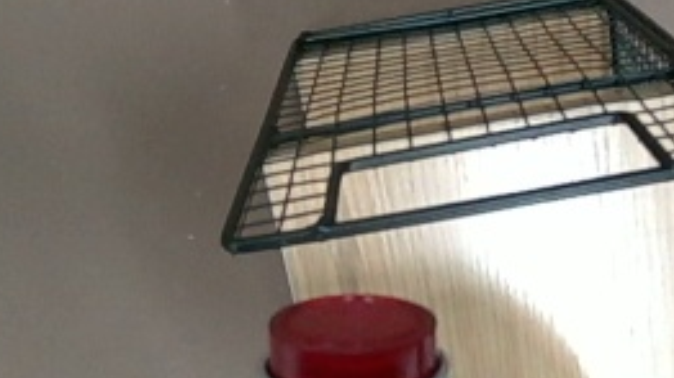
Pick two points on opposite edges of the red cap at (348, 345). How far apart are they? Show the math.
True size: about 2.3 cm
Opposite edges: (268, 345), (436, 345)
Apparent size = 436 - 268 = 168 px
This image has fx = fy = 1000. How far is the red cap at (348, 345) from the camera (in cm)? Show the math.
Depth = focal length * true size / apparent size = 1000 * 2.3 / 168 = 13.7 cm
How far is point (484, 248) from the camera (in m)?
0.37
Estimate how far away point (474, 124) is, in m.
0.33
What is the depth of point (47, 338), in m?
0.55
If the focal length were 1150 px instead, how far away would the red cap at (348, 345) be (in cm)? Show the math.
Depth = focal length * true size / apparent size = 1150 * 2.3 / 168 = 15.7 cm
